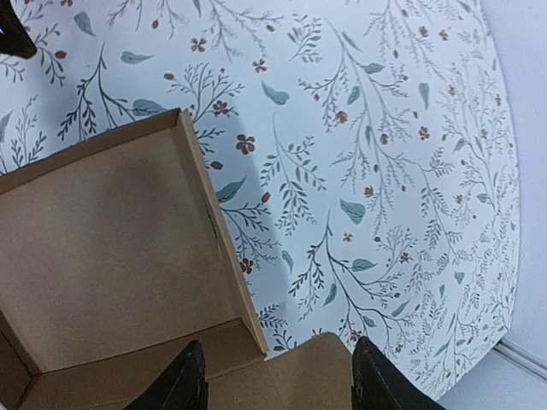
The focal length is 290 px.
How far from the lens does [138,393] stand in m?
0.18

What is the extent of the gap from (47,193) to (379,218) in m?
0.31

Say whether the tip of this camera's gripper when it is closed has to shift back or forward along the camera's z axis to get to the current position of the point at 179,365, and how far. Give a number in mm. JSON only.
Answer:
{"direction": "back", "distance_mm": 19}

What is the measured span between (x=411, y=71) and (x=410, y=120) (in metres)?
0.06

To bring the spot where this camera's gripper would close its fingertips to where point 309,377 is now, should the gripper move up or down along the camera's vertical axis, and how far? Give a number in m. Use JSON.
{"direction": "down", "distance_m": 0.065}

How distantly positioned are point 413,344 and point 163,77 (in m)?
0.43

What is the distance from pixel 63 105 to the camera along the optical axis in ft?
0.60

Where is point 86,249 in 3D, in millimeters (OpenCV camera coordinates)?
(-156, 38, 205)

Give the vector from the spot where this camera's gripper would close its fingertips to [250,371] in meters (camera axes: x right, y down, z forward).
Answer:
(-0.019, 0.071, 0.097)

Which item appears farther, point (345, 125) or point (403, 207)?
point (403, 207)

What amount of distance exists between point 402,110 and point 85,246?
0.33 m

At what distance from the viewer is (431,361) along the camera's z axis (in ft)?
1.22

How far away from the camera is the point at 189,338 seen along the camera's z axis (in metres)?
0.24

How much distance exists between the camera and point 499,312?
16.76 inches

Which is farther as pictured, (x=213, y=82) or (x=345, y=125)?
(x=345, y=125)

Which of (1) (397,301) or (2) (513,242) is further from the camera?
(2) (513,242)

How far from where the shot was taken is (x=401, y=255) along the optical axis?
0.30 meters

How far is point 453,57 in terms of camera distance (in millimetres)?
292

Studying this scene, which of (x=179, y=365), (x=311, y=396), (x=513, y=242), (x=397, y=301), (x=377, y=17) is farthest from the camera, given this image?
(x=513, y=242)

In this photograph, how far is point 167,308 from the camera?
0.23m

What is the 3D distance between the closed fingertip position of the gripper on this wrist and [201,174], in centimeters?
11.1

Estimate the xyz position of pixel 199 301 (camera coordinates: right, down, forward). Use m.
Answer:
(-0.066, 0.086, 0.241)

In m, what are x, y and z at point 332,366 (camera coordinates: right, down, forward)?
(0.039, 0.110, 0.173)

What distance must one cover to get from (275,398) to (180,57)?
0.26 meters

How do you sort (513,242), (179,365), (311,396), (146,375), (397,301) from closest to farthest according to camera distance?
1. (179,365)
2. (311,396)
3. (146,375)
4. (397,301)
5. (513,242)

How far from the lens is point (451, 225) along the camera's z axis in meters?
0.33

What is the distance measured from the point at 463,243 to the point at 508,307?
0.29 m
